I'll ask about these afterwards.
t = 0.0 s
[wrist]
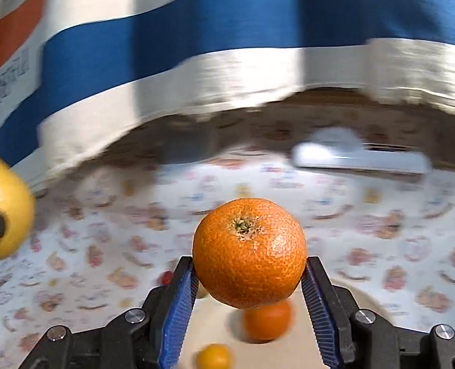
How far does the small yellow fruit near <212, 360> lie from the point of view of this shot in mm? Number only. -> 188
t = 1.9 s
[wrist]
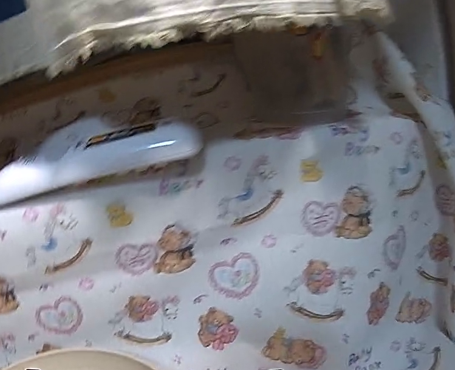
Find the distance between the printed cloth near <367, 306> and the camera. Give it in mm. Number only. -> 254
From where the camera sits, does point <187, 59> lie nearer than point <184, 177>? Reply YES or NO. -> NO.
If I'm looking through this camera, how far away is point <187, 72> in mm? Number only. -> 342
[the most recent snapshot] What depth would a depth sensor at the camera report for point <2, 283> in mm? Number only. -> 218
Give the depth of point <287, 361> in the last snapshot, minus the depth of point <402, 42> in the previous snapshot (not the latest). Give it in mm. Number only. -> 94
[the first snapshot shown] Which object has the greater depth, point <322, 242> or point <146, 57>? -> point <322, 242>
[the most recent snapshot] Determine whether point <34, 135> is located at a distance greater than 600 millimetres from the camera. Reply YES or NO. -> NO.
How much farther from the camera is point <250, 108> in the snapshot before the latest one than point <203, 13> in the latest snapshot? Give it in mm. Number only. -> 62
